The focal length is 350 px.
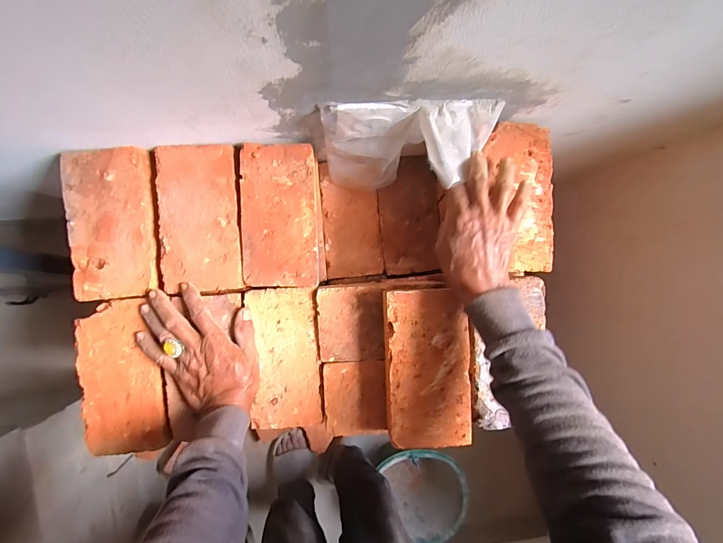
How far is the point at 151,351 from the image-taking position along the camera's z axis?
1.390 feet

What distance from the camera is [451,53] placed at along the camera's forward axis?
292 mm

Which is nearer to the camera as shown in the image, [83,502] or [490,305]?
[490,305]

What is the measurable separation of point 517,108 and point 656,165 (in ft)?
1.202

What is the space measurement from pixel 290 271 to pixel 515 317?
276 mm

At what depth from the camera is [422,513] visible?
0.985 meters

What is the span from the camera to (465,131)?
40.4cm

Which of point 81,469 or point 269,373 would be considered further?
point 81,469

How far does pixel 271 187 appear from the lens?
0.456 metres

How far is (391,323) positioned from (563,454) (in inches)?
8.17

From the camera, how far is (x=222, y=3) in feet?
0.722

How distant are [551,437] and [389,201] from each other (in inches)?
15.38

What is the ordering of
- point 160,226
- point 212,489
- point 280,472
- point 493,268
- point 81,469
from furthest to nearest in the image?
point 280,472
point 81,469
point 160,226
point 493,268
point 212,489

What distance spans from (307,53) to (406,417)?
0.389 m

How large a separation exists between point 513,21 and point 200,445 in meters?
0.460

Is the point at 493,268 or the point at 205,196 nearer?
the point at 493,268

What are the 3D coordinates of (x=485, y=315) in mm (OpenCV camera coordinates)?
(127, 45, 359)

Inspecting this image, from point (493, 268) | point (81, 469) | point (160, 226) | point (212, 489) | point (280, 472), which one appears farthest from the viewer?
point (280, 472)

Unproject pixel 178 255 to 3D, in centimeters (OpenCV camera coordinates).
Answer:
(-23.3, -2.0, 44.5)

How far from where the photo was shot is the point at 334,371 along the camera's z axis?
0.464m

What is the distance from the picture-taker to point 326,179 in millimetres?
553

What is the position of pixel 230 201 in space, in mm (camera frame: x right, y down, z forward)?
(-169, -90, 453)

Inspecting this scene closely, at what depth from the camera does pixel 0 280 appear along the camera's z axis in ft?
3.577
